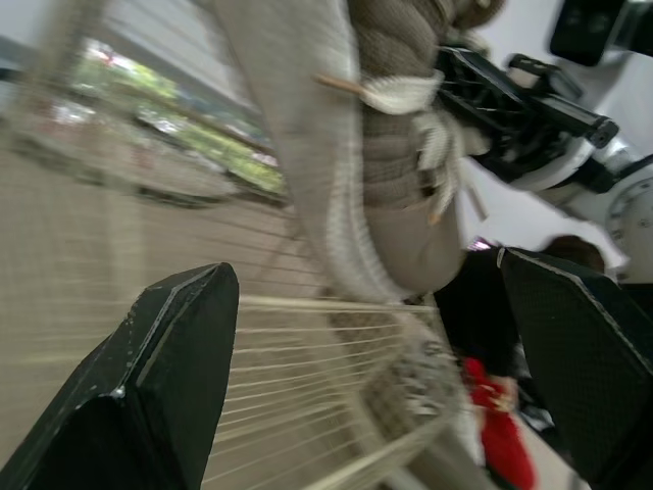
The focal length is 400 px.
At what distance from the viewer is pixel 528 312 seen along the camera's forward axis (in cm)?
8.9

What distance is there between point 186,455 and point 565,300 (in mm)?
73

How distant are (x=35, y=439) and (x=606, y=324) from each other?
8.6 centimetres

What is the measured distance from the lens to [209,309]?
0.079 meters

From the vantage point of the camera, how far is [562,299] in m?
0.076

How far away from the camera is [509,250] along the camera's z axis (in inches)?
4.04

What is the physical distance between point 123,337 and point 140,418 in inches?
0.51

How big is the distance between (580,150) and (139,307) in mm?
195

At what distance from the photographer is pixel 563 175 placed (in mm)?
192

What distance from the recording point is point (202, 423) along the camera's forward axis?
0.074 metres

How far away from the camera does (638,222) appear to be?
23.9cm

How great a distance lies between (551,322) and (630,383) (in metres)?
0.021

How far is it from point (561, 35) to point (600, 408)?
18.8cm

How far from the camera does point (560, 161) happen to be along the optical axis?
0.188m

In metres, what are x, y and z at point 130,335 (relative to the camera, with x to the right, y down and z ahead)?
(-0.031, 0.014, 0.063)

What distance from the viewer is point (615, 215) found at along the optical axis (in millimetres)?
249

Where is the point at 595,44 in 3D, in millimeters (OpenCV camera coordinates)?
(121, -91, 181)

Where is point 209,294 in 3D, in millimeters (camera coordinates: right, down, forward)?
(-23, 10, 79)
